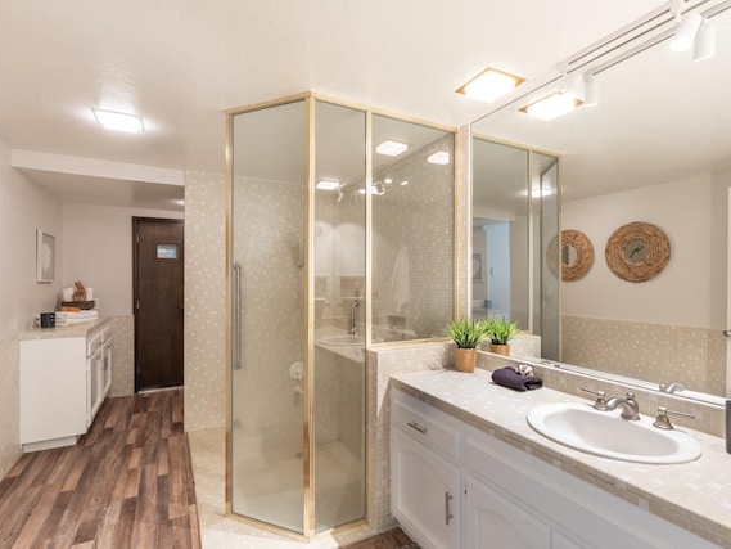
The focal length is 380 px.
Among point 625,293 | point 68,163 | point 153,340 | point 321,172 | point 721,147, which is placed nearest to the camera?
point 721,147

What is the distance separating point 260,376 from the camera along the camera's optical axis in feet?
7.18

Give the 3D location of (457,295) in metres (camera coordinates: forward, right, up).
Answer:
(2.44, 0.59, -0.13)

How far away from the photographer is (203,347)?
11.3ft

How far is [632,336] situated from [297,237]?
1.62 meters

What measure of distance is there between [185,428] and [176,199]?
2269mm

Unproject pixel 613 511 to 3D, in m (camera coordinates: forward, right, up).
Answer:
(1.03, 0.67, -0.64)

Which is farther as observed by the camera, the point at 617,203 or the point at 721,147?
the point at 617,203

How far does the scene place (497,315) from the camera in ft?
7.39

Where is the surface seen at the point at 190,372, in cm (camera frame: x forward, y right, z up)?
(339, -158, -88)

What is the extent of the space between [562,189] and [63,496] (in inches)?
135

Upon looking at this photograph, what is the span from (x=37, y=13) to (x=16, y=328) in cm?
257

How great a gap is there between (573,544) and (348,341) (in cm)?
132

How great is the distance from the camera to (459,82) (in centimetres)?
188

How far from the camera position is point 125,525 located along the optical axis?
2.07 meters

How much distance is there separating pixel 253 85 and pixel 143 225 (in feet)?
11.0

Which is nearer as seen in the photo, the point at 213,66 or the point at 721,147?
the point at 721,147

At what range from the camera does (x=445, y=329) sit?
2401 mm

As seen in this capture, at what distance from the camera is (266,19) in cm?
143

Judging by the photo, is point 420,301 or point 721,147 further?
point 420,301

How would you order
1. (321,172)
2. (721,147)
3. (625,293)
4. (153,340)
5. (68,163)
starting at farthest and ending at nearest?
1. (153,340)
2. (68,163)
3. (321,172)
4. (625,293)
5. (721,147)

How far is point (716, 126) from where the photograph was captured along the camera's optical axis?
1.36 meters

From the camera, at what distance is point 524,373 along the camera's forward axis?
191 centimetres
